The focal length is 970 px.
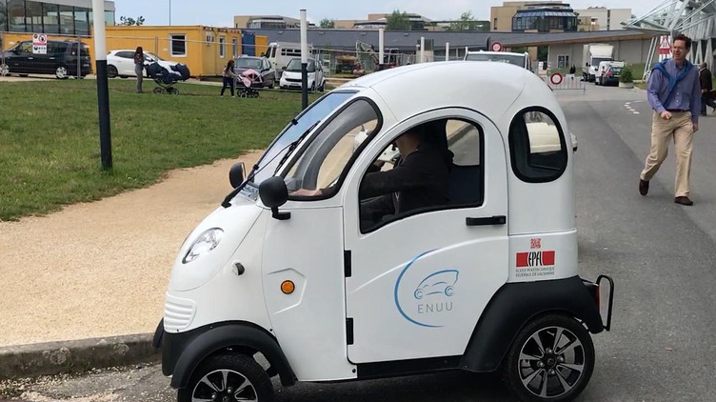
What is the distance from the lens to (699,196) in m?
12.7

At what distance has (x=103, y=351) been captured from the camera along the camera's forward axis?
6.16m

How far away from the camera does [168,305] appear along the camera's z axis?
4969 millimetres

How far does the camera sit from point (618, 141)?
21.0 meters

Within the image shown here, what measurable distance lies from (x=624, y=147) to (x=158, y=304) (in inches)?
567

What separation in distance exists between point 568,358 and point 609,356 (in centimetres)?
102

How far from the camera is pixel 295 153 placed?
5050 millimetres

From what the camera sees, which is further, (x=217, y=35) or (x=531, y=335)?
(x=217, y=35)

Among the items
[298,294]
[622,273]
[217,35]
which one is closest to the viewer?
[298,294]

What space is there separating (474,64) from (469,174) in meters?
0.60

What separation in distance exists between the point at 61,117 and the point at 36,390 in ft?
45.6

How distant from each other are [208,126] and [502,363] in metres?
16.6

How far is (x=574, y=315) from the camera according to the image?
532 centimetres

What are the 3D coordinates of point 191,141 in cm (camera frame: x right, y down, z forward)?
(-315, -113, 1828)

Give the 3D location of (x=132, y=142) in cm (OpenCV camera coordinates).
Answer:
(-404, -105, 1726)

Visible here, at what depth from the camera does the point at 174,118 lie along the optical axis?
2153cm

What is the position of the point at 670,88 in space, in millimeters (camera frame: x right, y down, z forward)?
(3695, -1332, 11616)

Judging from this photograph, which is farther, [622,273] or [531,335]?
[622,273]

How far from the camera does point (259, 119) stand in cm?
2424

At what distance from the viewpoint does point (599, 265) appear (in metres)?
8.72

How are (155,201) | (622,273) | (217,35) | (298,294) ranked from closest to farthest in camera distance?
(298,294) → (622,273) → (155,201) → (217,35)

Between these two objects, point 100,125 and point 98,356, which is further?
point 100,125

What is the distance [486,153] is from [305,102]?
17.8 meters
